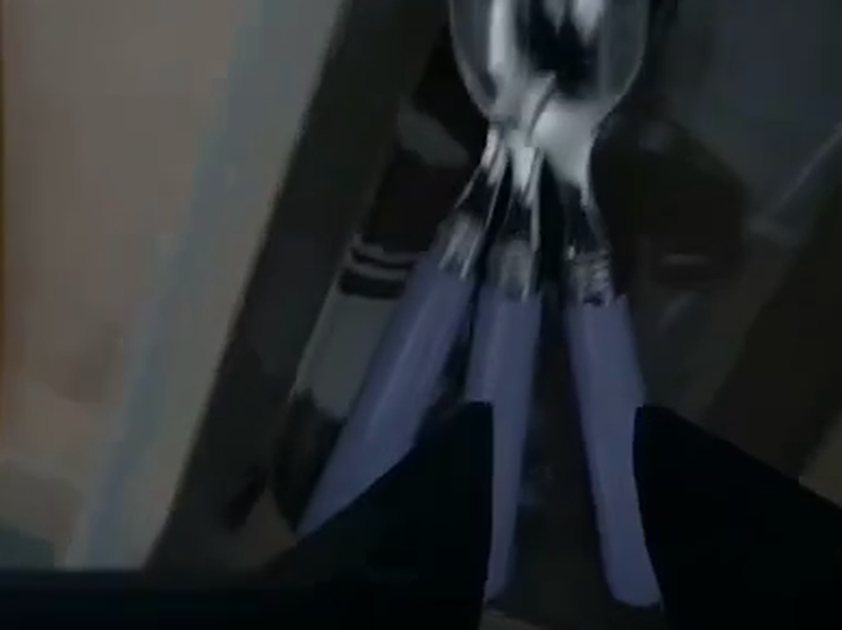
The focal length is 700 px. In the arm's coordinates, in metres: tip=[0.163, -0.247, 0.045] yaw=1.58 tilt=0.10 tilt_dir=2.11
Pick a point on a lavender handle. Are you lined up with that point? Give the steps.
Lavender handle: pixel (598, 321)
Spot straight below the gripper: (530, 323)
Error right in the picture ≈ 0.011 m
Error up in the picture ≈ 0.009 m
Picture right, in the arm's axes = (cos(yaw), sin(yaw)) = (cos(1.58), sin(1.58)) = (-0.009, 1.000)
Picture up, in the arm's axes = (-sin(yaw), cos(yaw)) = (-1.000, -0.009)
Move = error right · picture right + error up · picture up = 0.011 · (-0.009, 1.000) + 0.009 · (-1.000, -0.009) = (-0.009, 0.011) m
New position = tip + move = (0.163, -0.247) + (-0.009, 0.011) = (0.154, -0.236) m
Distance to move = √((-0.009)² + 0.011²) = 0.014 m
Lined up (within 0.02 m)? 0.014 < 0.02, so yes
